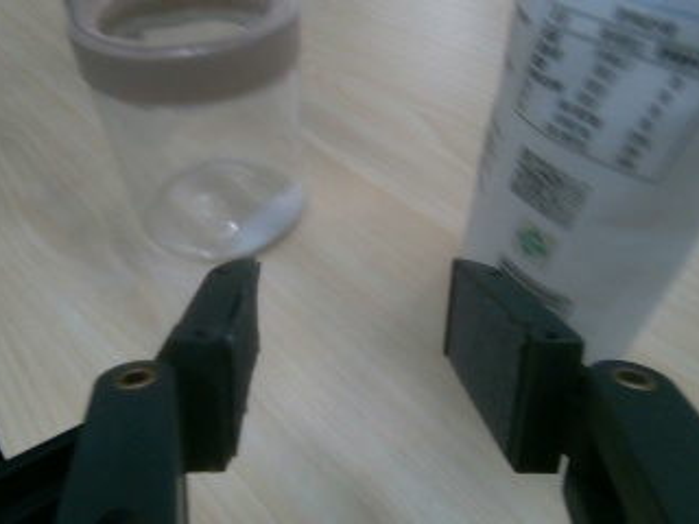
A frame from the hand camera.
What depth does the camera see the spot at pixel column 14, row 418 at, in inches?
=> The depth is 6.0in.
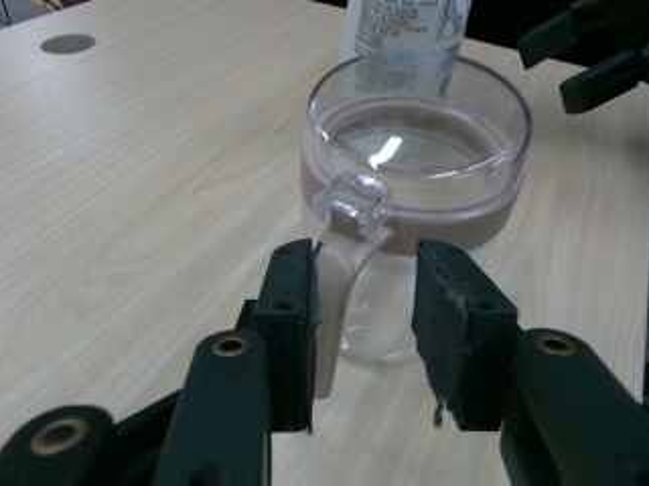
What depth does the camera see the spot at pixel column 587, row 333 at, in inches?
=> The depth is 8.5in.
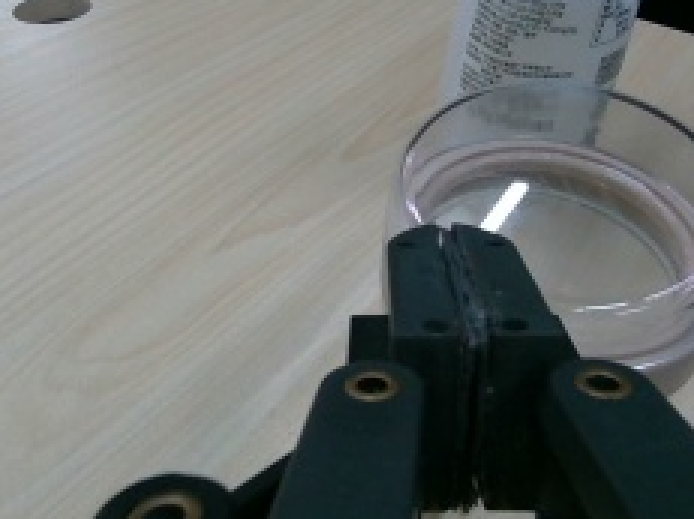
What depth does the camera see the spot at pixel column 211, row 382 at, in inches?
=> The depth is 9.2in.
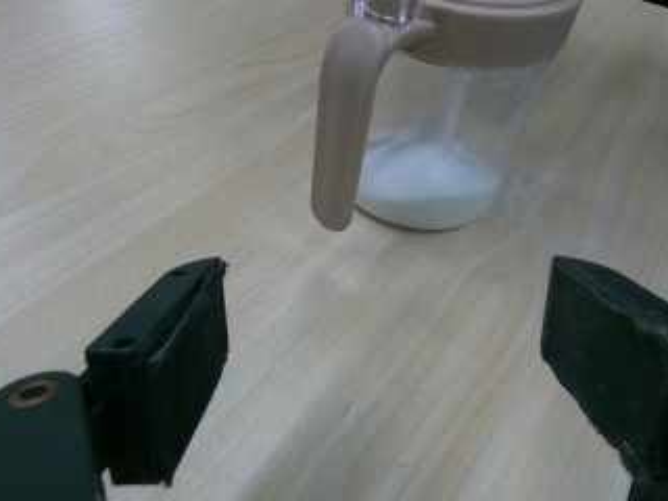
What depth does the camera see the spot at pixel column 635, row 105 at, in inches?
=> The depth is 11.1in.
